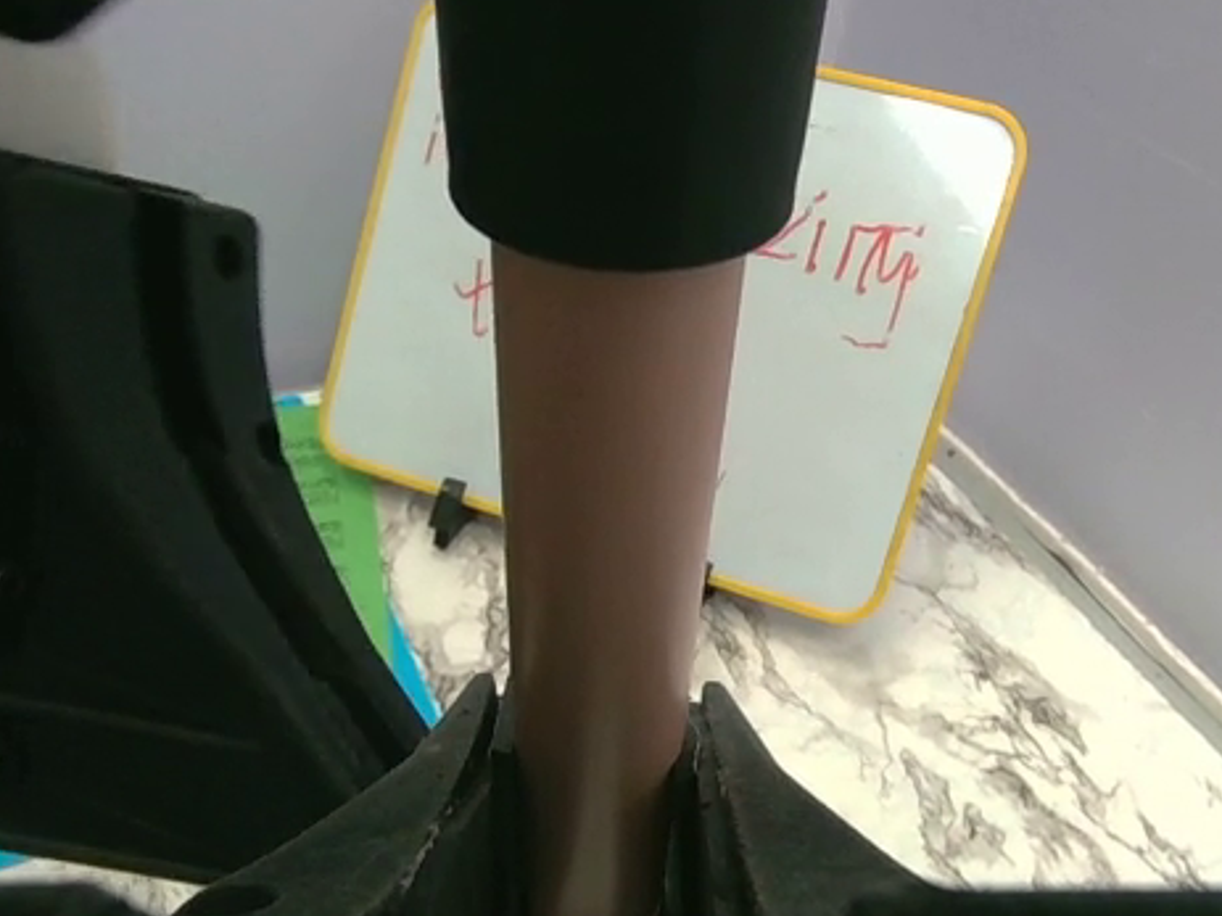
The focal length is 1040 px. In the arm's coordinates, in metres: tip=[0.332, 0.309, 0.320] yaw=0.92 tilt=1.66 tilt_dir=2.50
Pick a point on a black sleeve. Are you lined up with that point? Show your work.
Black sleeve: at (634, 80)
Where the gripper would land, going straight down: below the image
Error right in the image ≈ -0.007 m
Error up in the image ≈ -0.023 m (measured parallel to the ground, though from here the point appears above the landing spot)
Image right, in the arm's axes = (cos(yaw), sin(yaw)) = (cos(0.92), sin(0.92)) = (0.606, 0.796)
Image up, in the arm's axes = (-sin(yaw), cos(yaw)) = (-0.796, 0.606)
Move = error right × image right + error up × image up = -0.007 × (0.606, 0.796) + (-0.023) × (-0.796, 0.606) = (0.014, -0.020) m
Goal = tip + move = (0.332, 0.309) + (0.014, -0.020) = (0.346, 0.289) m
Distance to move = √(0.014² + (-0.020)²) = 0.024 m
Lined up (within 0.02 m)? 0.024 ≥ 0.02, so no
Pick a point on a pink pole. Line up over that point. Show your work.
Pink pole: at (595, 529)
Where the gripper would land, going straight down: below the image
Error right in the image ≈ -0.007 m
Error up in the image ≈ -0.028 m (measured parallel to the ground, though from here the point appears above the landing spot)
Image right, in the arm's axes = (cos(yaw), sin(yaw)) = (cos(0.92), sin(0.92)) = (0.606, 0.796)
Image up, in the arm's axes = (-sin(yaw), cos(yaw)) = (-0.796, 0.606)
Move = error right × image right + error up × image up = -0.007 × (0.606, 0.796) + (-0.028) × (-0.796, 0.606) = (0.018, -0.023) m
Goal = tip + move = (0.332, 0.309) + (0.018, -0.023) = (0.350, 0.286) m
Distance to move = √(0.018² + (-0.023)²) = 0.029 m
Lined up already (within 0.02 m)? 0.029 ≥ 0.02, so no
